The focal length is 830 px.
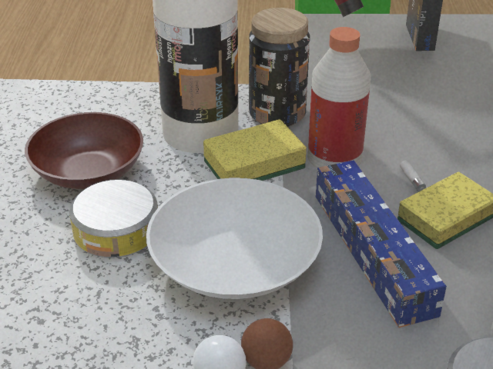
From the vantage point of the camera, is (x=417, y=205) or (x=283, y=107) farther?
(x=283, y=107)

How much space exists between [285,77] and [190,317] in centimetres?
31.6

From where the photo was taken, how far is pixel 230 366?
0.643 meters

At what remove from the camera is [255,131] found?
908 millimetres

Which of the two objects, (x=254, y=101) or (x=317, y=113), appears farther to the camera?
(x=254, y=101)

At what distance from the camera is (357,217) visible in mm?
775

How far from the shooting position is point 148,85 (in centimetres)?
104.0

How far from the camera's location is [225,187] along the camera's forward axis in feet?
2.704

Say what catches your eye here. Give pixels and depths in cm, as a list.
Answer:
- jar (278, 65): 90.7 cm

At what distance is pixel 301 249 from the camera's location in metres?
0.774

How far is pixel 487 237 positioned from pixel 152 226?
1.076 feet

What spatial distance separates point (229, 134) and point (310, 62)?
234 millimetres

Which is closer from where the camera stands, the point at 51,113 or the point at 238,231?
the point at 238,231

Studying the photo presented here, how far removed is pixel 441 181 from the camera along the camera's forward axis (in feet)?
2.762

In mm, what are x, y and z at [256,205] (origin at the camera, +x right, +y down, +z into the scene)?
(10, 21, 822)

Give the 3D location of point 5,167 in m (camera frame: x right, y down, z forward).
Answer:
(-0.264, -0.018, 0.903)

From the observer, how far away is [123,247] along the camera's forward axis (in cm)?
77.9

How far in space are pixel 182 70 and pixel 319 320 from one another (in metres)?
0.305
